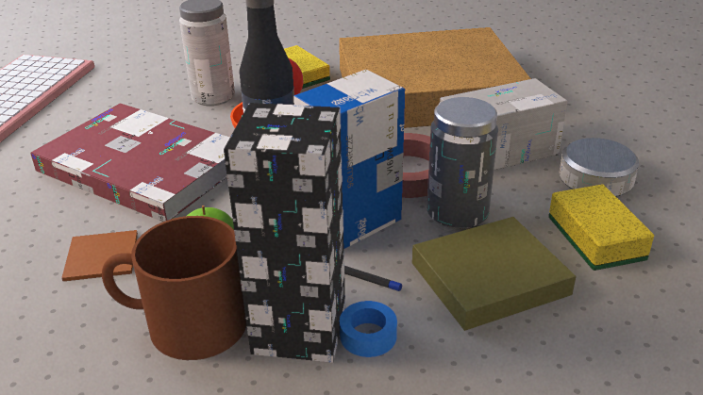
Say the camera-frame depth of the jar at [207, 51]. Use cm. 98.5
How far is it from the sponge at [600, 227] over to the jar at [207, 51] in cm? 56.2
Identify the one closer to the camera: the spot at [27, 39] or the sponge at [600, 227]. sponge at [600, 227]
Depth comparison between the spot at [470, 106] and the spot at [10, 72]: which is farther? spot at [10, 72]
